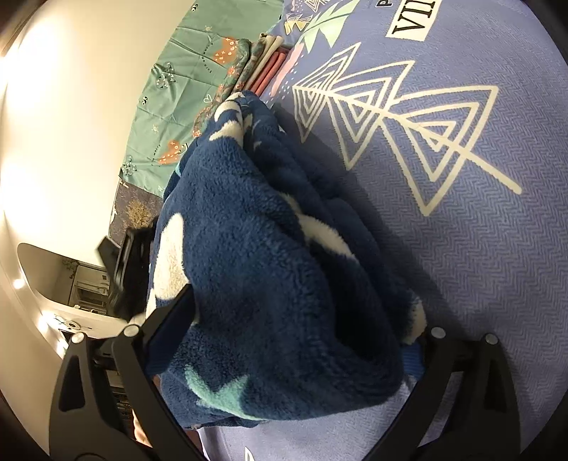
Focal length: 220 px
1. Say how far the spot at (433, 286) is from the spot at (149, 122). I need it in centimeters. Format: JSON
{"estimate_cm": 125.3}
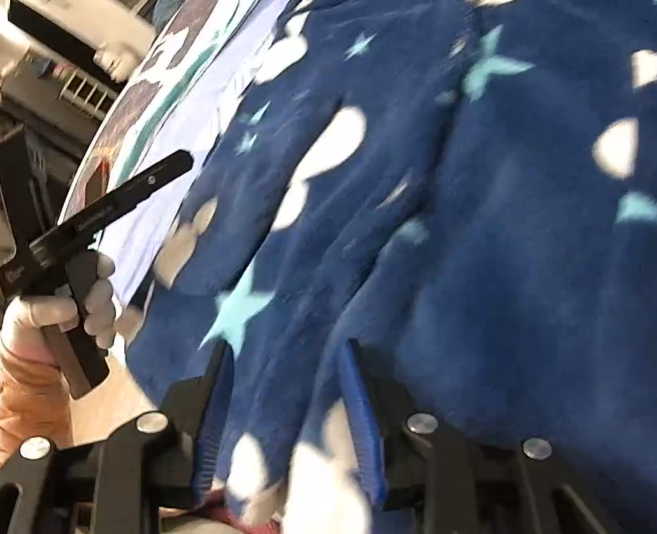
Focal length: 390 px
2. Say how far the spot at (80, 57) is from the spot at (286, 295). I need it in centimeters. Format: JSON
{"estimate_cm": 425.0}
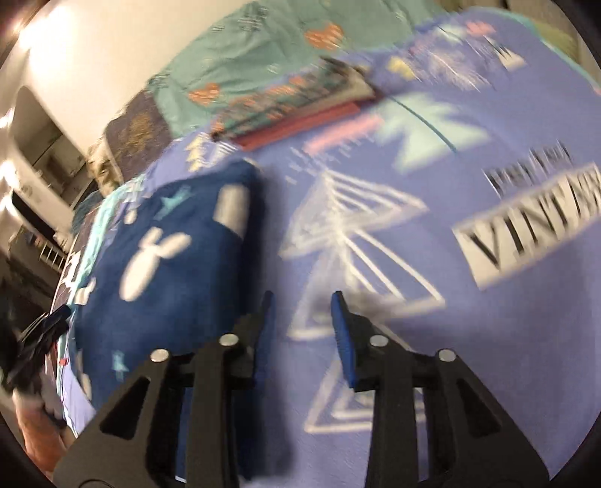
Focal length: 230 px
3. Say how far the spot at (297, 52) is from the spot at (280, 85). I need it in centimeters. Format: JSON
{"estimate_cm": 67.3}
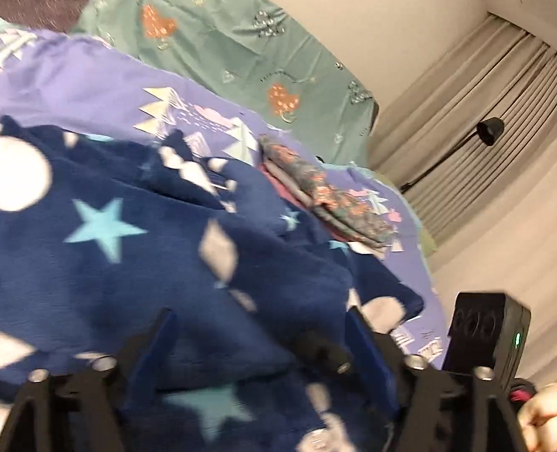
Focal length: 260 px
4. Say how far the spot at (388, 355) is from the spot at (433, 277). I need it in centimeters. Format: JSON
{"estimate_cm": 128.0}
